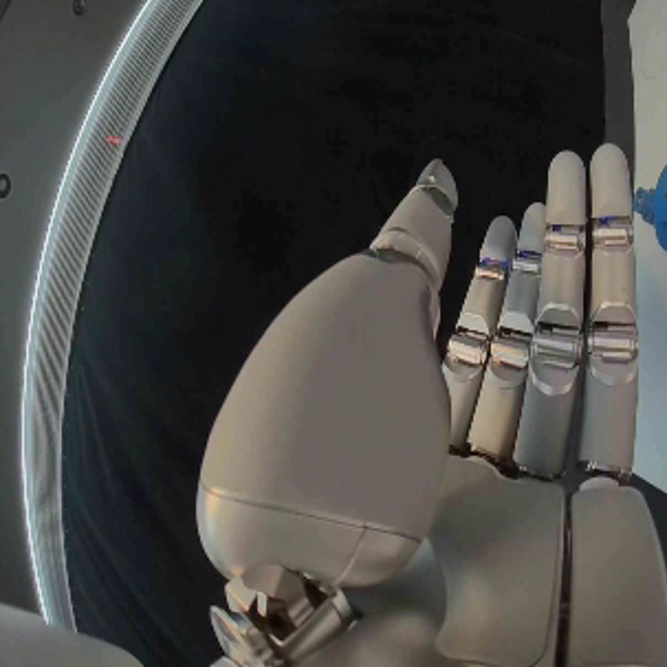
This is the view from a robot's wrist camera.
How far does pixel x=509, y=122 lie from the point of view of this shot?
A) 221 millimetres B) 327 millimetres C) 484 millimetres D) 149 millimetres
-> C)
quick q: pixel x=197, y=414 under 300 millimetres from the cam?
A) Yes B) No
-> B)
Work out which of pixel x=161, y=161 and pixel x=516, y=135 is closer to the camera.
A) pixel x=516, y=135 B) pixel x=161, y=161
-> A)
